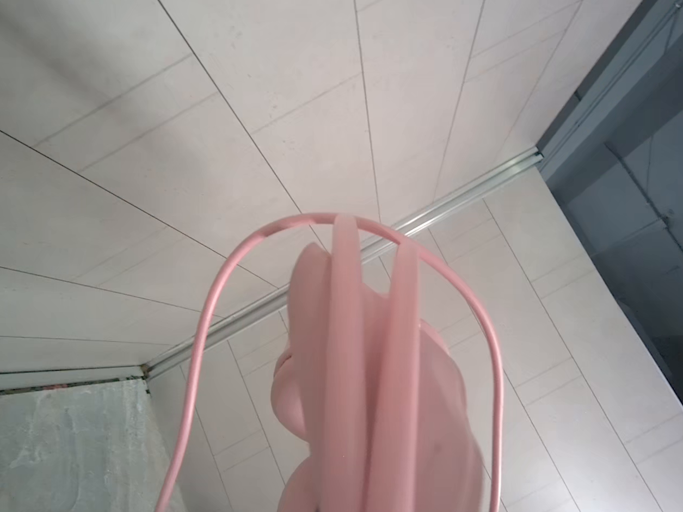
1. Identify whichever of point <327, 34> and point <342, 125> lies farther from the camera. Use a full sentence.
From the camera's viewpoint, the farther of point <327, 34> and point <342, 125> is point <342, 125>.
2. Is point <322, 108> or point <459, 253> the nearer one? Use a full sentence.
From the camera's viewpoint, the closer of point <322, 108> and point <459, 253> is point <322, 108>.
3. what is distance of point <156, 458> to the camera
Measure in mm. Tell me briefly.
From the lens, point <156, 458> is about 678 mm away.
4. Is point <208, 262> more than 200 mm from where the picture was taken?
Yep
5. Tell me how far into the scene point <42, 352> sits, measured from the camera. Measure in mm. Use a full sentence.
The distance from the camera to point <42, 352> comes out to 529 mm.
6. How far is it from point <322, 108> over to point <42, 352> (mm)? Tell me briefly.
As the crow flies, point <322, 108> to point <42, 352> is 518 mm.
